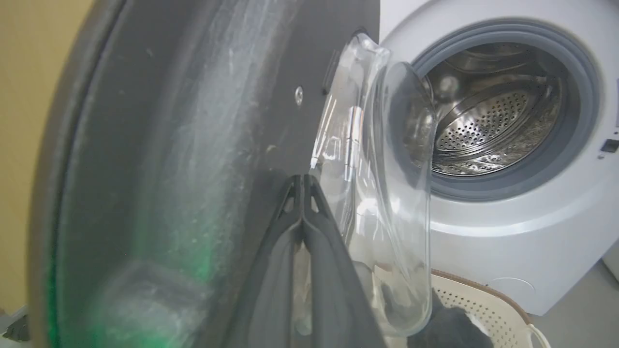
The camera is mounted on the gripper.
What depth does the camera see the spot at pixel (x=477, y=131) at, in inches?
Somewhere near 27.9 in.
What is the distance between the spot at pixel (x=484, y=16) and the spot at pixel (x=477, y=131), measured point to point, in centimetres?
Roughly 45.9 cm.
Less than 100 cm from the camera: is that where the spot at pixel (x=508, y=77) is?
Yes
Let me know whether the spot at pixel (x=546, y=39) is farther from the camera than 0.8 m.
No
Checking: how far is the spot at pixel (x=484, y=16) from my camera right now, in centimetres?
Approximately 34.6 cm.
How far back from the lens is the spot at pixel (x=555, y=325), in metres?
It's 0.546 m away.
